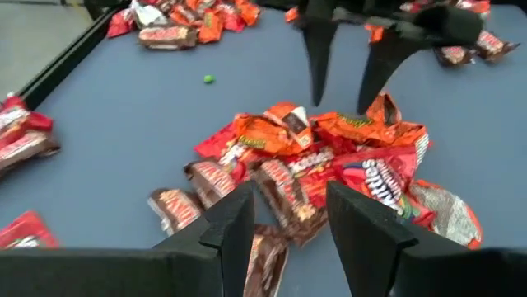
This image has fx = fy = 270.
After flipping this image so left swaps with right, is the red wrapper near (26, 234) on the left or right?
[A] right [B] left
A
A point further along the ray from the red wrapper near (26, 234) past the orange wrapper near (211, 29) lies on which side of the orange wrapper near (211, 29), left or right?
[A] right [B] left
A
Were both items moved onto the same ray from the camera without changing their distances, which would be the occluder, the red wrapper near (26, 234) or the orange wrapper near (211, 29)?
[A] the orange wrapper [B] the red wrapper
B
